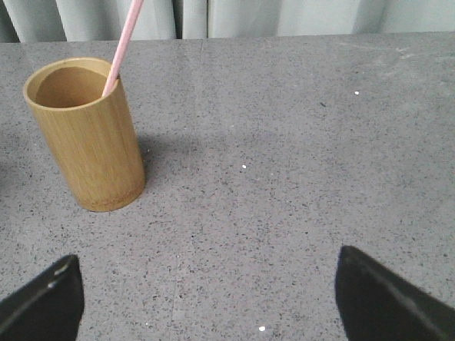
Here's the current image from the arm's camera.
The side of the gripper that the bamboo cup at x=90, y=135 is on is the left.
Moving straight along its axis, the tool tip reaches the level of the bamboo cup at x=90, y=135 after 203 millimeters.
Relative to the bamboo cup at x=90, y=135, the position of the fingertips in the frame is lower.
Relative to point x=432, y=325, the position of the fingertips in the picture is higher.
